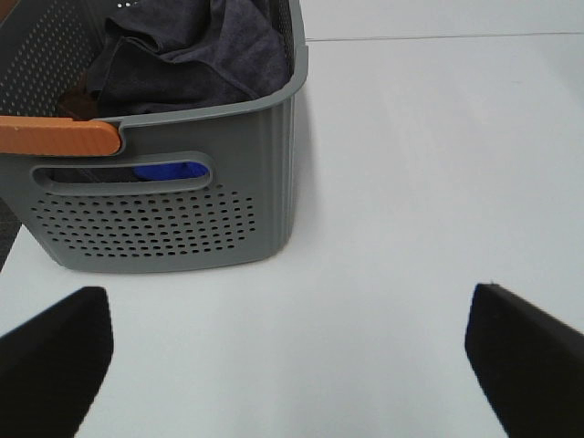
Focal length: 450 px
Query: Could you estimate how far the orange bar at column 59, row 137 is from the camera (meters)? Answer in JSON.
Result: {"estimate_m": 0.272}
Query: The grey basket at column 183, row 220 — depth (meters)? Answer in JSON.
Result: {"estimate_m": 0.356}
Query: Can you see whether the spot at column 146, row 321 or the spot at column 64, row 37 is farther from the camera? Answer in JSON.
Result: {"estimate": "spot at column 64, row 37"}
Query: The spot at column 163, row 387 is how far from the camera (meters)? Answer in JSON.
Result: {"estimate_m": 0.351}
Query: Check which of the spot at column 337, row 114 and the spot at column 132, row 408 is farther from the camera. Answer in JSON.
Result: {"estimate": "spot at column 337, row 114"}
